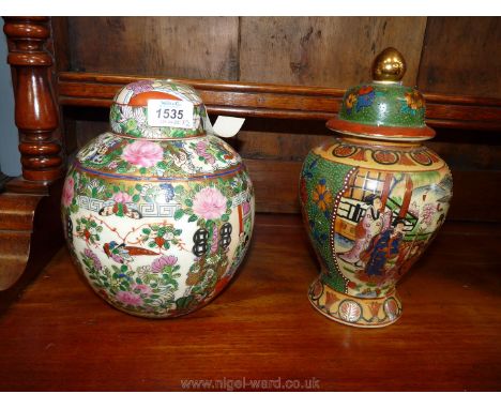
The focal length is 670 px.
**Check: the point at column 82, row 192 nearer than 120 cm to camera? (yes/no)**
yes

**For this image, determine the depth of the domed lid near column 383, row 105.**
about 62.9 cm

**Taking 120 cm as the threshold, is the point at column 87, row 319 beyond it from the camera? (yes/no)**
no

